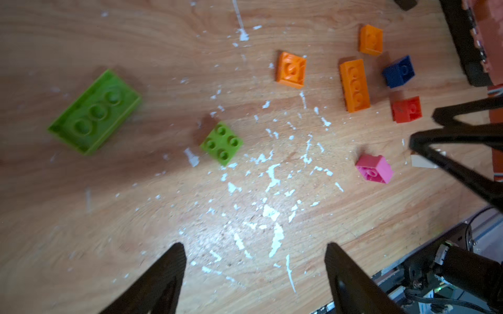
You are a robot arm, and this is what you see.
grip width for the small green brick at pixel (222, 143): 3 cm
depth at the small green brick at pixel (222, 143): 18 cm
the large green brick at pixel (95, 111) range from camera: 15 cm
